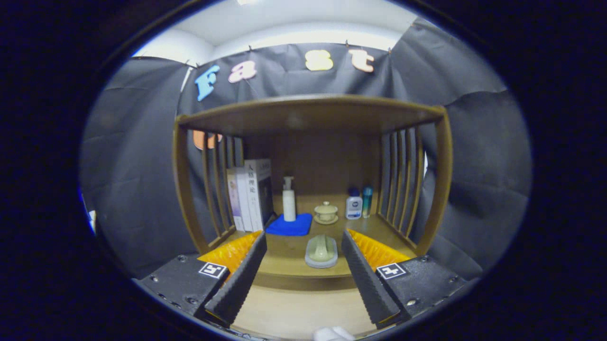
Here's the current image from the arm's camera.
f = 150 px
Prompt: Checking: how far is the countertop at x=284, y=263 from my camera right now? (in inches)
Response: approx. 12.0 inches

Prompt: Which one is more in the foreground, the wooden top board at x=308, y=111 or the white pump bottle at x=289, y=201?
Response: the wooden top board

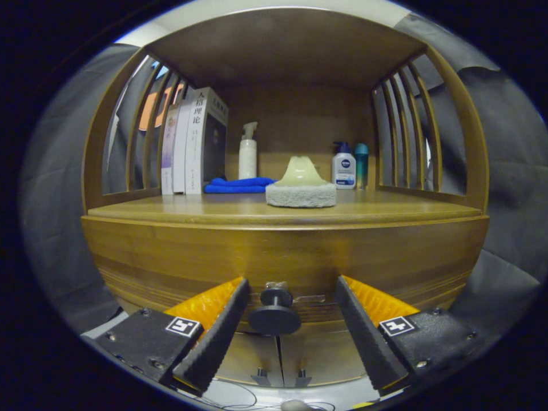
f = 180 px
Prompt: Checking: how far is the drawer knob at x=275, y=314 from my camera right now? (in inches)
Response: approx. 4.2 inches

